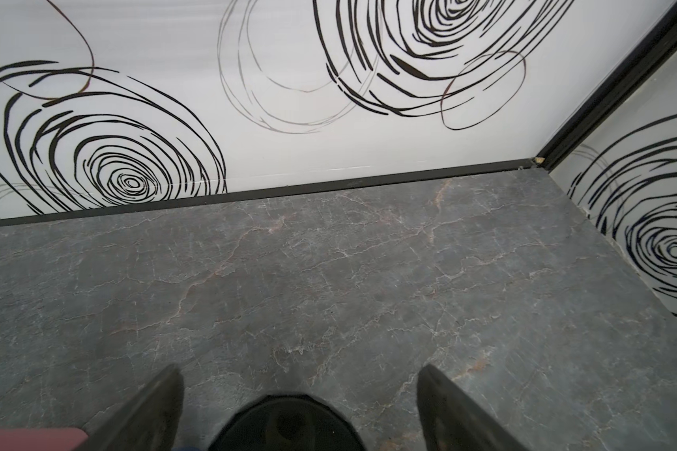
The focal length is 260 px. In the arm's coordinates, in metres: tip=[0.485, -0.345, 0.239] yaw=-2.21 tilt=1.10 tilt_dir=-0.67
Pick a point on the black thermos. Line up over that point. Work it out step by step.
Black thermos: pixel (285, 430)
Going straight down, the gripper lands at: (290, 410)
Error right in the picture ≈ -0.005 m
Error up in the picture ≈ -0.015 m
Picture right, in the arm's axes = (cos(yaw), sin(yaw)) = (cos(-2.21), sin(-2.21)) = (-0.597, -0.803)
Picture up, in the arm's axes = (-sin(yaw), cos(yaw)) = (0.803, -0.597)
Move = error right × picture right + error up × picture up = -0.005 × (-0.597, -0.803) + (-0.015) × (0.803, -0.597) = (-0.009, 0.013) m
Goal = tip + move = (0.485, -0.345) + (-0.009, 0.013) = (0.476, -0.332) m
Distance to move = √((-0.009)² + 0.013²) = 0.016 m
Lined up before the move (within 0.02 m)? 0.016 < 0.02, so yes
